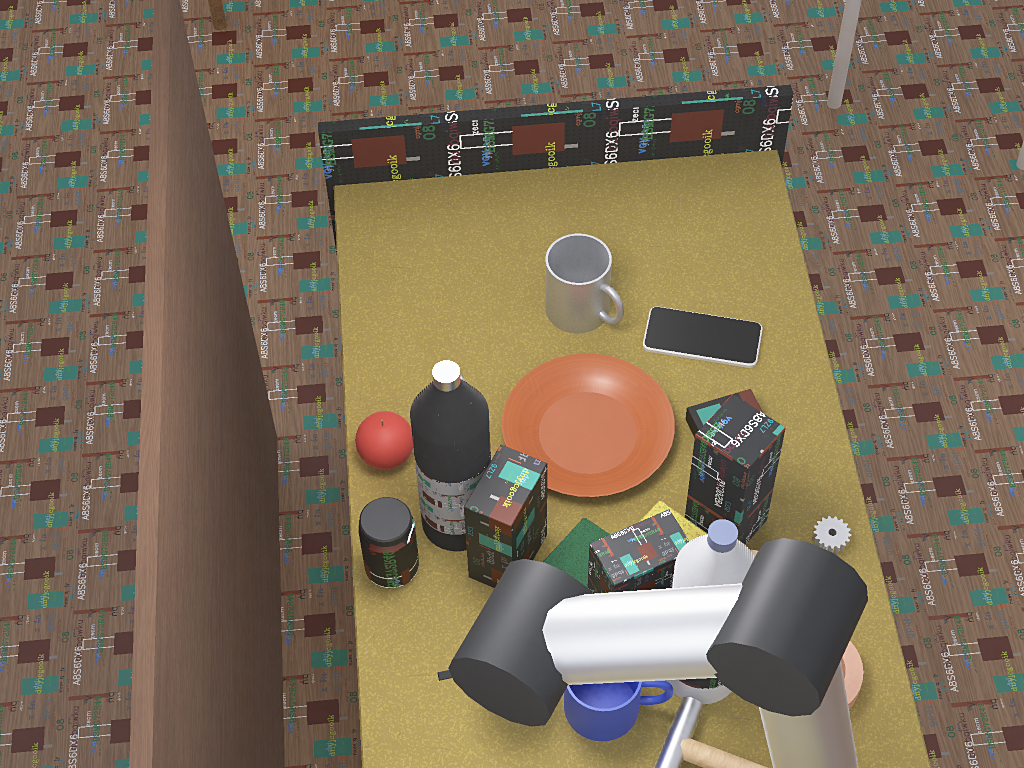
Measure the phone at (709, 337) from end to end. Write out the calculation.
Physical size ≈ 14.8 cm
Edges: (646, 327), (759, 345)
Size in pixels = √((759 − 646)² + (345 − 327)²) = 114 px
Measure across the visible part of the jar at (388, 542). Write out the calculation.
Physical size ≈ 6.3 cm
Edges: (361, 546), (416, 538)
Size in pixels = √((416 − 361)² + (546 − 538)²) = 56 px
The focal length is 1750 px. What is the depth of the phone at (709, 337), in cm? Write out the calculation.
Distance = focal length × physical size / size in pixels = 1750 × 14.8 / 114 = 227.2 cm
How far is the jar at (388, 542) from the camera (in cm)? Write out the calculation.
Distance = focal length × physical size / size in pixels = 1750 × 6.3 / 56 = 196.9 cm
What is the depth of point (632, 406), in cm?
223.0
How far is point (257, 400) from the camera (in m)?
2.72
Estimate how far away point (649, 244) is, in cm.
239.2
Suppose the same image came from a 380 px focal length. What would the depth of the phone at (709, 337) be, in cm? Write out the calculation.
Distance = focal length × physical size / size in pixels = 380 × 14.8 / 114 = 49.3 cm
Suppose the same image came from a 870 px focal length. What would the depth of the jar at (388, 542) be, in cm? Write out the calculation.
Distance = focal length × physical size / size in pixels = 870 × 6.3 / 56 = 97.9 cm
